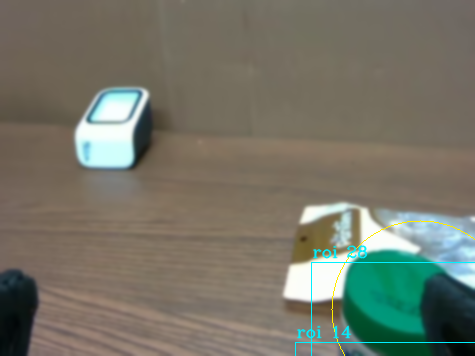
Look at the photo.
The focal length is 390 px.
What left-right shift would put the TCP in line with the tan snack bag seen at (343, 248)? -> Right 0.091 meters
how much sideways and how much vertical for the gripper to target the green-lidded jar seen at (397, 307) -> Right 0.088 meters / down 0.097 meters
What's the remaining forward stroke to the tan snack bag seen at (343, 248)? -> 0.199 meters
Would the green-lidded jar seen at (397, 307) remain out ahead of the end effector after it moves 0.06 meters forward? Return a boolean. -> True
